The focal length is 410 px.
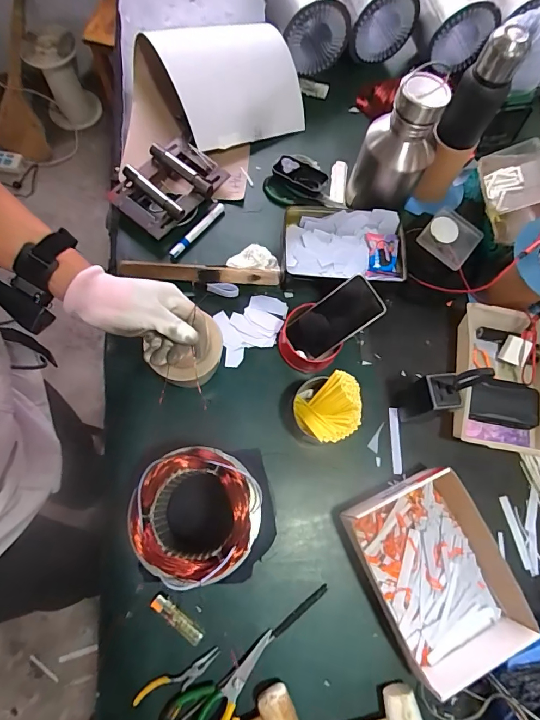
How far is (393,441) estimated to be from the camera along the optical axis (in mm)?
688

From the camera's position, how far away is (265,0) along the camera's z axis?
2.974 feet

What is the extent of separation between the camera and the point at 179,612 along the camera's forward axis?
0.588 meters

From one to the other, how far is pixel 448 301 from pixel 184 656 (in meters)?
0.731

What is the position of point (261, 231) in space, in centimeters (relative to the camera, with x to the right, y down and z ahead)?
(-1.8, -25.2, 79.8)

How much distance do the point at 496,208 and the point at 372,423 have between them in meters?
0.478

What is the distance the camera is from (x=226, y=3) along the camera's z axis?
100.0 centimetres

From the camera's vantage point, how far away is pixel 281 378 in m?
0.704

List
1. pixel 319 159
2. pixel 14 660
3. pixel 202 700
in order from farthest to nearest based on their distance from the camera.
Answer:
pixel 14 660
pixel 319 159
pixel 202 700

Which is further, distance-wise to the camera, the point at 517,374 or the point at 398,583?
the point at 517,374

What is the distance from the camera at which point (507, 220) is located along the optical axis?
796mm

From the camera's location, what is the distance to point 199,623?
0.590 meters

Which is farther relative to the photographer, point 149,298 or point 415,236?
point 415,236

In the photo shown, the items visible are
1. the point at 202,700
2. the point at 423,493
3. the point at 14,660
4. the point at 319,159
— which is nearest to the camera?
the point at 202,700

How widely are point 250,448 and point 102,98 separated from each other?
194.9 centimetres

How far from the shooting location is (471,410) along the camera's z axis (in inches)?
27.55

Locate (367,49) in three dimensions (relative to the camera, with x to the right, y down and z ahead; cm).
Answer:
(22.4, -71.1, 93.0)

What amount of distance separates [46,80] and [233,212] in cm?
153.1

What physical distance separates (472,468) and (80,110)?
2114mm

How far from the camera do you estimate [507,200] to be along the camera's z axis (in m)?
0.765

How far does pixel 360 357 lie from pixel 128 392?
16.17 inches

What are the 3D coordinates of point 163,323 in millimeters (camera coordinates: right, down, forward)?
(-117, -40, 444)

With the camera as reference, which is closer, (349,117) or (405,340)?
(405,340)
